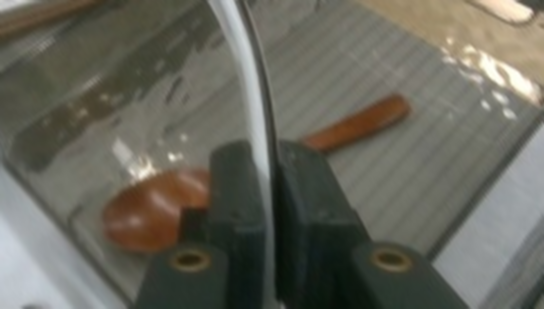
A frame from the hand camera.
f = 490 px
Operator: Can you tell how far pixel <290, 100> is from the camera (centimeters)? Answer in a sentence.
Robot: From where the picture was taken, pixel <290, 100> is about 30 cm away.
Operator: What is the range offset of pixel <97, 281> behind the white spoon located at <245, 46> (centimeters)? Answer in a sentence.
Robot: The offset in depth of pixel <97, 281> relative to the white spoon located at <245, 46> is 15 cm.
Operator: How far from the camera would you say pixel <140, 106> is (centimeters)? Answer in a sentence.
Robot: Looking through the camera, pixel <140, 106> is about 25 cm away.
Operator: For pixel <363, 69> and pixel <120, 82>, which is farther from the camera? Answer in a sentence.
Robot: Between pixel <363, 69> and pixel <120, 82>, the one lying at greater depth is pixel <363, 69>.
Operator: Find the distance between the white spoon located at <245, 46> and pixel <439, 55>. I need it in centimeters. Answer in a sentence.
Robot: Going straight from the white spoon located at <245, 46> to pixel <439, 55> covers 26 cm.
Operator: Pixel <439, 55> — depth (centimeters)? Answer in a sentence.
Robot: Pixel <439, 55> is at a depth of 32 cm.
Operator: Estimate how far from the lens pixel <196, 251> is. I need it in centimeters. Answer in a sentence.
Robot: Pixel <196, 251> has a depth from the camera of 7 cm.
